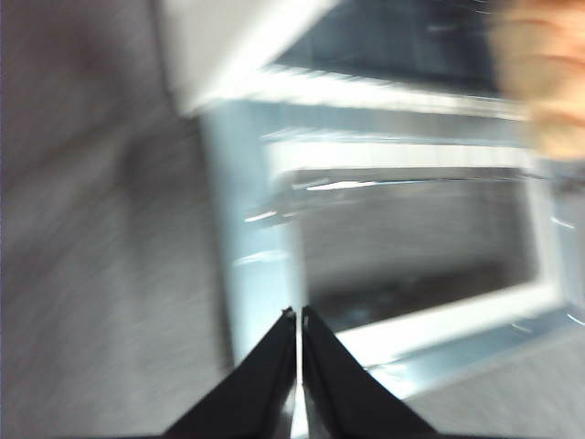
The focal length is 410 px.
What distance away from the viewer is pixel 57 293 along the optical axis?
19.1 centimetres

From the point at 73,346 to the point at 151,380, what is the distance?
4.0 centimetres

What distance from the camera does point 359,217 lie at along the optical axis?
0.932 ft

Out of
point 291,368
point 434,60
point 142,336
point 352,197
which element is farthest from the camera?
point 434,60

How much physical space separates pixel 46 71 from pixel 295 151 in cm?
13.8

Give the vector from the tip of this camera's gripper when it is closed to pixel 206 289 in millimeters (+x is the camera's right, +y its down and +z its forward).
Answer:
(-52, 8, 102)

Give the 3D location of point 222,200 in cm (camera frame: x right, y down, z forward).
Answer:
(-4.4, -1.1, 23.6)

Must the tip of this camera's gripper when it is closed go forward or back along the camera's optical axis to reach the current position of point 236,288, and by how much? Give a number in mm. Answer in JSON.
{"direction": "forward", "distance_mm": 111}

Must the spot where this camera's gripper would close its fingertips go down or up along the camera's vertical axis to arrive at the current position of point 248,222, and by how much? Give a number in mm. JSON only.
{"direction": "up", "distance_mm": 28}

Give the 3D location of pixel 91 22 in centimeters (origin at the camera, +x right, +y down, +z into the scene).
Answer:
(-10.6, -10.1, 21.4)

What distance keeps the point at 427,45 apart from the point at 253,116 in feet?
0.564

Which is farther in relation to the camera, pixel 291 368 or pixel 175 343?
pixel 175 343

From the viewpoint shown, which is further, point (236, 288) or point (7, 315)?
point (236, 288)

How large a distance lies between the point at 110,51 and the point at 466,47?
0.947 feet

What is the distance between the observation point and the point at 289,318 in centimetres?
11.1

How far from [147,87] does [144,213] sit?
0.068m

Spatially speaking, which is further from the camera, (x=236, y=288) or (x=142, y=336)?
(x=236, y=288)

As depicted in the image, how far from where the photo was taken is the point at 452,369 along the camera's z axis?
0.252 m

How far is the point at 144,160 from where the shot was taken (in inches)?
8.56

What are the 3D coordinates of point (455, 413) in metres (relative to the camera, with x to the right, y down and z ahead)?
(0.117, 0.145, 0.313)

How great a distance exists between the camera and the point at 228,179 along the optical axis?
0.784 feet

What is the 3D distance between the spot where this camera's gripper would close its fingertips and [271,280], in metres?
0.124

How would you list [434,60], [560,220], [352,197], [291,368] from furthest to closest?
1. [560,220]
2. [434,60]
3. [352,197]
4. [291,368]

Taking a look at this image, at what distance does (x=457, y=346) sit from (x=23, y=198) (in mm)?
250

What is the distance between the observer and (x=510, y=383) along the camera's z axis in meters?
0.349

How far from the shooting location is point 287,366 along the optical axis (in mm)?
91

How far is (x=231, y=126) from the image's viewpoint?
0.800 feet
